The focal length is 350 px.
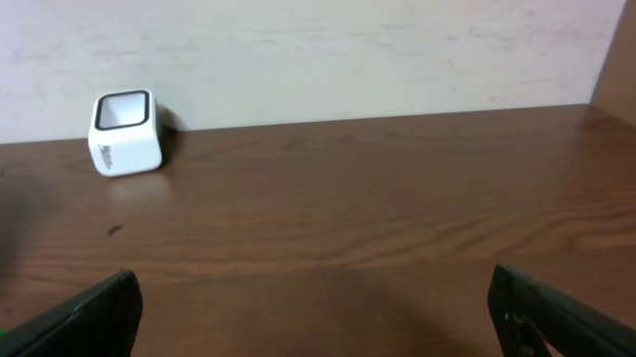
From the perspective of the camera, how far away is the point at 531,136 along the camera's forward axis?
0.527 meters

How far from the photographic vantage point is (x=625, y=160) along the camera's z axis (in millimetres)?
461

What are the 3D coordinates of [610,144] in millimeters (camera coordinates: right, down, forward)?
(417, -49, 499)

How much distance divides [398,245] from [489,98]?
406 mm

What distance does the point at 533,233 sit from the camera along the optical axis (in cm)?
34.7

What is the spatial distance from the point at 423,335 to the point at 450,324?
0.081 ft

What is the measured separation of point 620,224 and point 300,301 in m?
0.332

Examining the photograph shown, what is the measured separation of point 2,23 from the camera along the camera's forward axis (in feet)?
1.611

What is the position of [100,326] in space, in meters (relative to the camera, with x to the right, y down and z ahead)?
(-0.050, 0.034, 0.078)

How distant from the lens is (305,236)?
0.357 meters

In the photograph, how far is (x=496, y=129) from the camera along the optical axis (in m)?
0.554

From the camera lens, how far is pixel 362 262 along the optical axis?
1.058ft

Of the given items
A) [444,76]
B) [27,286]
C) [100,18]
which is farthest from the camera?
[444,76]

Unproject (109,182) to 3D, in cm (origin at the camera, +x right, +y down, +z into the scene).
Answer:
(-28.4, 0.6, 46.0)

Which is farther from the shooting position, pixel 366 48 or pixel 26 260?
pixel 366 48

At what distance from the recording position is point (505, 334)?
0.295 ft

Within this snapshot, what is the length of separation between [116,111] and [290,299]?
38.8cm

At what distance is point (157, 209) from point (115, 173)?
11.7cm

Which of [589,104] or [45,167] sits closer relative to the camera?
[45,167]

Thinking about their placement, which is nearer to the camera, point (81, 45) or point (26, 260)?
point (26, 260)

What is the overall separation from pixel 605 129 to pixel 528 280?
61.1cm

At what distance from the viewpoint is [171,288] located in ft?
1.001

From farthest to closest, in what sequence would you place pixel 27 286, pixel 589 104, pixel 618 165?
pixel 589 104, pixel 618 165, pixel 27 286
